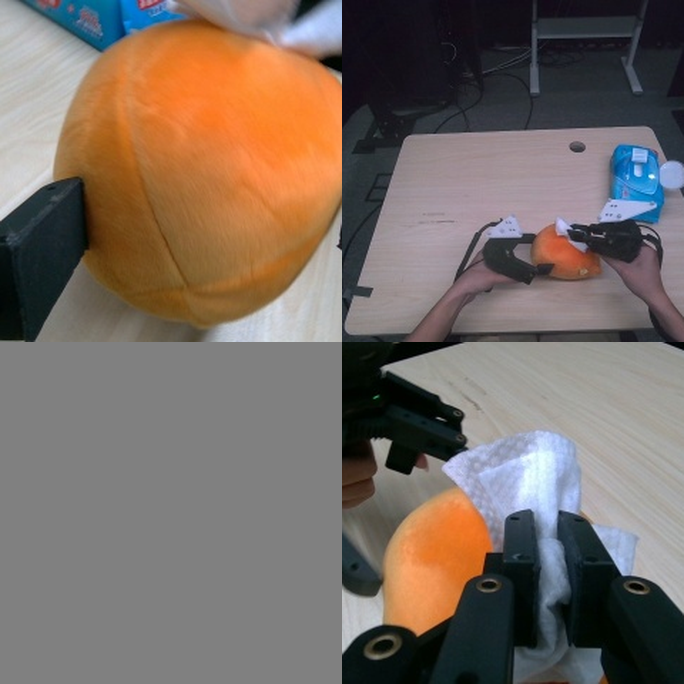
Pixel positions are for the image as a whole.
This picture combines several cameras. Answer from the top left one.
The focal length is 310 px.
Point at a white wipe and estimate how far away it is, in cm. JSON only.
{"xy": [284, 17], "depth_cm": 10.0}
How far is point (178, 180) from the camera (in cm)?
8.4
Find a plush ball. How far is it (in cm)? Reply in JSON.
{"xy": [205, 164], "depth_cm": 8.3}
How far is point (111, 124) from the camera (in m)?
0.078
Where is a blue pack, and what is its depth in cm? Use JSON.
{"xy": [99, 16], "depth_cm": 26.4}
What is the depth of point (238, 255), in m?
0.085
